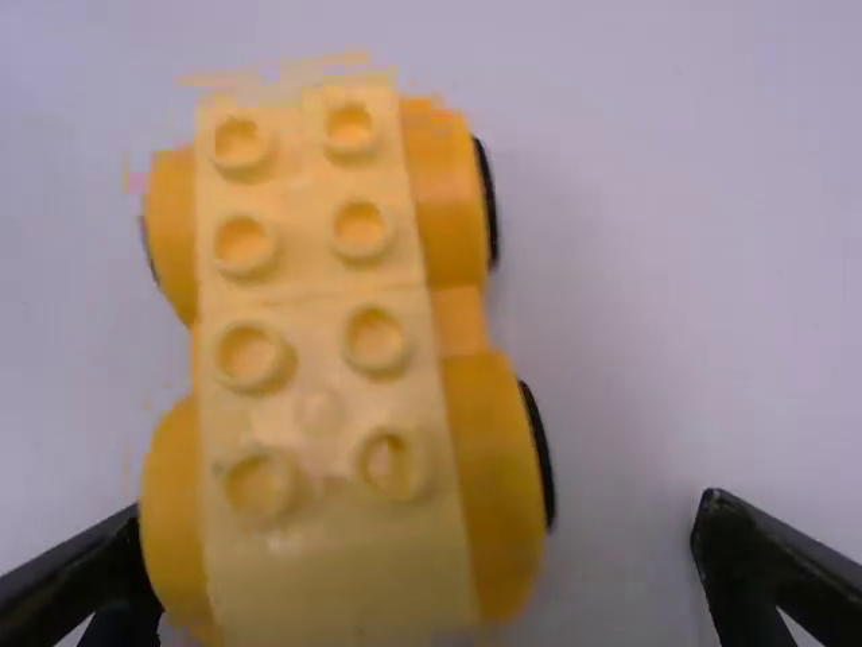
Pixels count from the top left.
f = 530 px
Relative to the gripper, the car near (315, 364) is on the left.
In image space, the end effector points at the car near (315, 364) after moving up.
